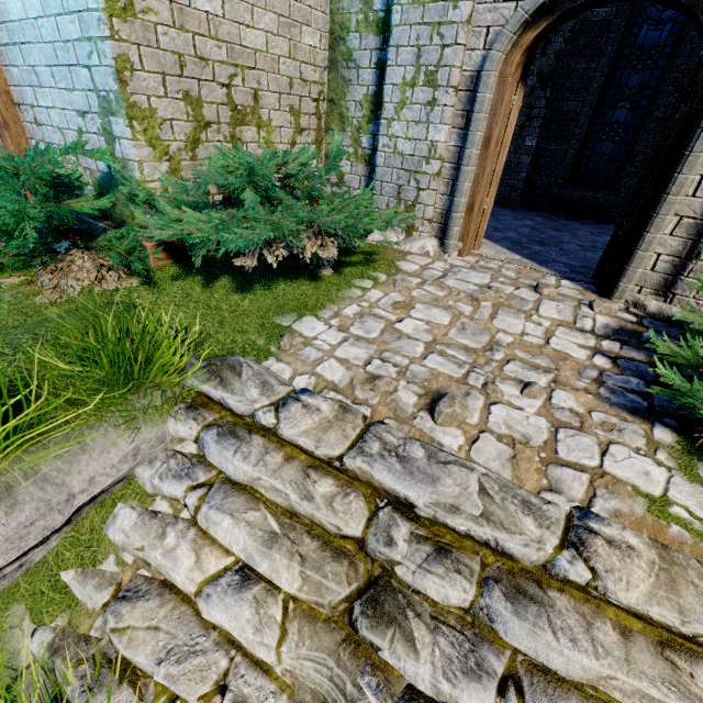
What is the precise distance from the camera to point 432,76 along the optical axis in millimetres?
4176

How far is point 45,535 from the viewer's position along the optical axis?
6.96 feet

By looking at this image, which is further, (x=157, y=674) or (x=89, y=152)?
(x=89, y=152)

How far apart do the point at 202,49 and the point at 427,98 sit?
2.57 meters

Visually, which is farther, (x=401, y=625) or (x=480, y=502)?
(x=480, y=502)

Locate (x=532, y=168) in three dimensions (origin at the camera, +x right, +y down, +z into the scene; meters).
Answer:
(4.46, -4.51, 8.67)

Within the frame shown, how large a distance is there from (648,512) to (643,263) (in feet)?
9.43

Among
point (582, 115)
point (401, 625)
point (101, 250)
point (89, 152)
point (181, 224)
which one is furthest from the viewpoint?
point (582, 115)

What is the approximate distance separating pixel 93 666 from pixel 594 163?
1146cm

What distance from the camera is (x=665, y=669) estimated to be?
5.50ft

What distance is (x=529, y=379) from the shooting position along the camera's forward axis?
119 inches

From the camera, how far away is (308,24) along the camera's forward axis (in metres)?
4.59

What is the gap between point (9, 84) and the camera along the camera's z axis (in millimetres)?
4469

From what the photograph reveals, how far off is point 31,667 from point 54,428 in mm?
1437

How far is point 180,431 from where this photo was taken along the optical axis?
105 inches

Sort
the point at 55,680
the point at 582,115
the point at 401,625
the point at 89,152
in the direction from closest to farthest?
the point at 401,625
the point at 55,680
the point at 89,152
the point at 582,115

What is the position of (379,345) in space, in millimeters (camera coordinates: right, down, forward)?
(262, -57, 3291)

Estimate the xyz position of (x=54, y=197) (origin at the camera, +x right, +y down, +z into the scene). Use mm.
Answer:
(-3049, -1584, 3607)

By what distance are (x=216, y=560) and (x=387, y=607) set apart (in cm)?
113

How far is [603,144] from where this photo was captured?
8.08m

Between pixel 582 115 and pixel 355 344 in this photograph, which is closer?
pixel 355 344

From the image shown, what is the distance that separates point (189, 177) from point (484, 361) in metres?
3.85

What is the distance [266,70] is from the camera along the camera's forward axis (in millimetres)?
4359
